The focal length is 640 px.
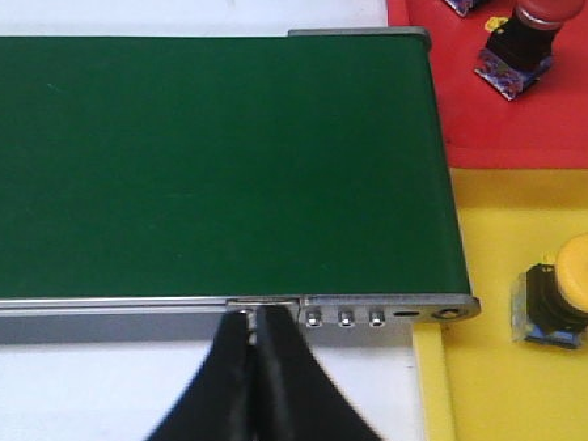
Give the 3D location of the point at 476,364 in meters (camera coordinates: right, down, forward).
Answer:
(0.095, 0.075, 0.351)

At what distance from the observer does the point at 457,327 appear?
1.177 feet

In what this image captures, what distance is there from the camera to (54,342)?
13.40 inches

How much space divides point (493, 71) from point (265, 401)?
0.37 metres

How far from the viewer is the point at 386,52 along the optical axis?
0.35m

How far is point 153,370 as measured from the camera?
0.34 metres

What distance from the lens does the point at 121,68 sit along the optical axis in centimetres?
33.2

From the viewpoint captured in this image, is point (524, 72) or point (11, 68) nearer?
point (11, 68)

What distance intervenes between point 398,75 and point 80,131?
0.17 m

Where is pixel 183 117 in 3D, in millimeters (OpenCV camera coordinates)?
(-56, -53, 323)

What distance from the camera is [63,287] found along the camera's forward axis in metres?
0.28

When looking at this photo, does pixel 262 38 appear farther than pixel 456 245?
Yes

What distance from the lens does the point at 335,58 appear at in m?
0.34

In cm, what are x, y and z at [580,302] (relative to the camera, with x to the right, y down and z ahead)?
(12.3, 3.5, 29.2)

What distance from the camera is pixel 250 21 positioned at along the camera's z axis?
1.458 ft

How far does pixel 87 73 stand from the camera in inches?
12.99

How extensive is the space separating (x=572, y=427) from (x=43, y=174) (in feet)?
0.95

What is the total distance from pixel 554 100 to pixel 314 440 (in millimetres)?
399

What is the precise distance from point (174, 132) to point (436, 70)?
19.9cm

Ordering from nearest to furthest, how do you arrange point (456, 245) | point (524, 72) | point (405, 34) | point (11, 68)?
point (456, 245) < point (11, 68) < point (405, 34) < point (524, 72)

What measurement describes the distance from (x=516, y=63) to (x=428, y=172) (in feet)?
0.42

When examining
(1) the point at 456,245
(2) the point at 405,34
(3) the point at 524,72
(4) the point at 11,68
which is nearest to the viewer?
(1) the point at 456,245

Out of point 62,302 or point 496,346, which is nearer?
point 62,302
